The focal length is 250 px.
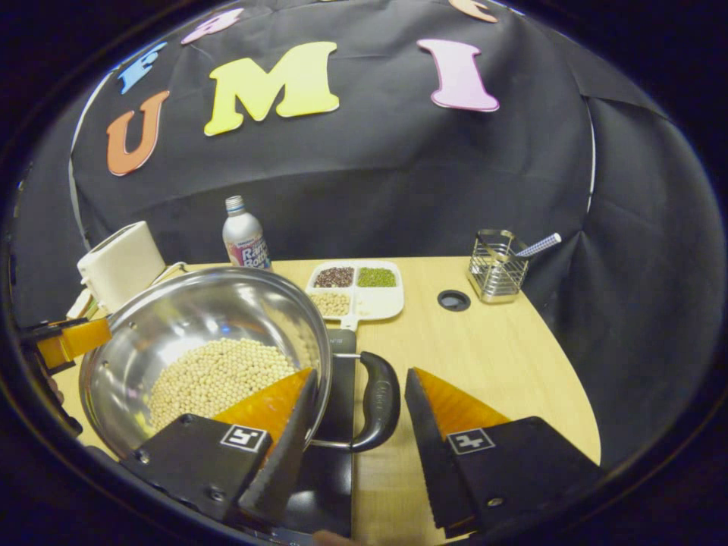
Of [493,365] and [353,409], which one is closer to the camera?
[353,409]

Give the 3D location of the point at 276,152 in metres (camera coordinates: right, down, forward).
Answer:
(-0.208, -0.330, 0.487)

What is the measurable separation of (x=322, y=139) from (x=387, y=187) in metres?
0.20

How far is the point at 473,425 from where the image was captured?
7.1 cm

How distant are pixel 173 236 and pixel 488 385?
0.87 metres

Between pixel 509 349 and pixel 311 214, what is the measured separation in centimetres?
53.1

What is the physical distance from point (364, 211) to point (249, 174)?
1.020 ft

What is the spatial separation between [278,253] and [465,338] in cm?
53.4

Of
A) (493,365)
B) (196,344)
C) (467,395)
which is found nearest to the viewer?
(467,395)

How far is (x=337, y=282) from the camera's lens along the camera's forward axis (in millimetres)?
422

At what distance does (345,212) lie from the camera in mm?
576

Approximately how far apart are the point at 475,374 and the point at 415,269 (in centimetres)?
26.0

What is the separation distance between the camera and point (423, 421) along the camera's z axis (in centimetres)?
8.9

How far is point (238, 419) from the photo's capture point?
0.07 meters

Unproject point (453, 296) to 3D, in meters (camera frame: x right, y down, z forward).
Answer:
(0.145, 0.043, 0.373)

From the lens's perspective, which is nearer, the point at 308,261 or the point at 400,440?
the point at 400,440

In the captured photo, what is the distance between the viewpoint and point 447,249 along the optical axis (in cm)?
61.7

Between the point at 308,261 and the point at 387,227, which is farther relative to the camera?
the point at 387,227

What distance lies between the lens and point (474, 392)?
218 mm

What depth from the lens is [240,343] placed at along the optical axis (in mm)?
217

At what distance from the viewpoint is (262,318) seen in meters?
0.22

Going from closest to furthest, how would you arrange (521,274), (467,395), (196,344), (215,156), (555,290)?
(467,395) < (196,344) < (521,274) < (215,156) < (555,290)

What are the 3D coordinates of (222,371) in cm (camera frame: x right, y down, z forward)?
(-13.4, 10.5, 18.3)
